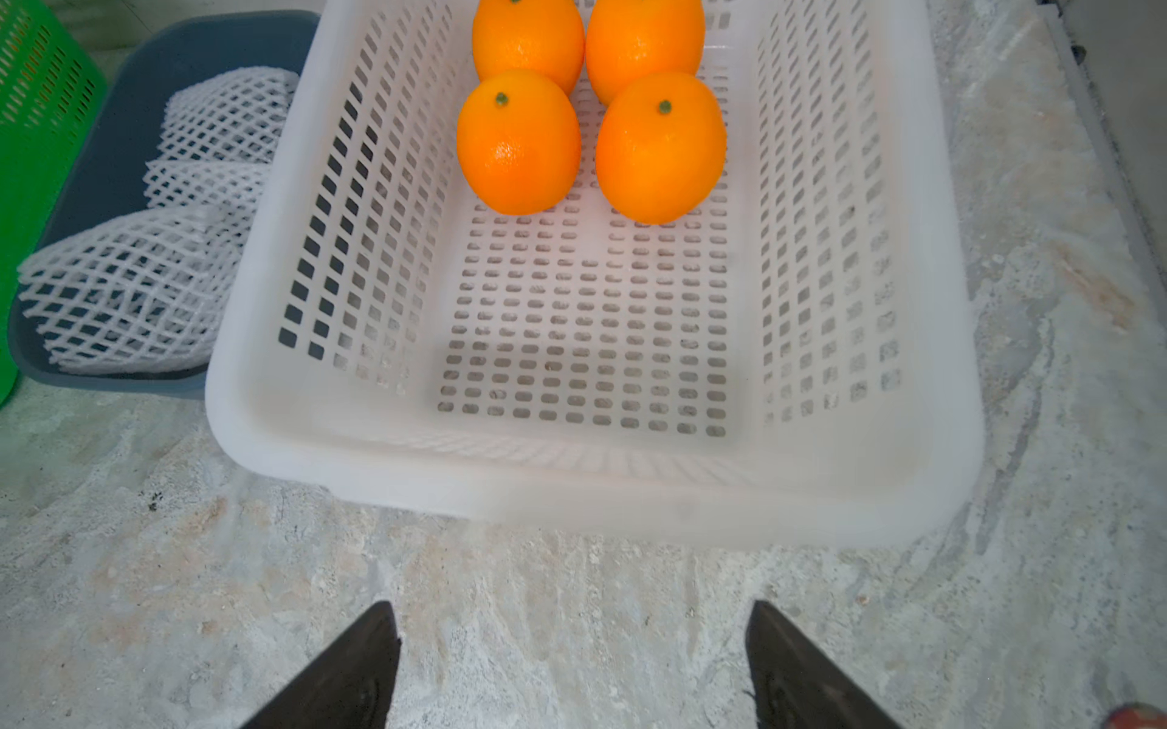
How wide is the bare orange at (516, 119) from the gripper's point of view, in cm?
approx. 7.3 cm
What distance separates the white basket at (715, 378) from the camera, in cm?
approx. 24.2 cm
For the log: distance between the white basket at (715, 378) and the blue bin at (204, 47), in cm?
approx. 40.6 cm
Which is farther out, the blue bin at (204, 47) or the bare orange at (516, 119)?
the blue bin
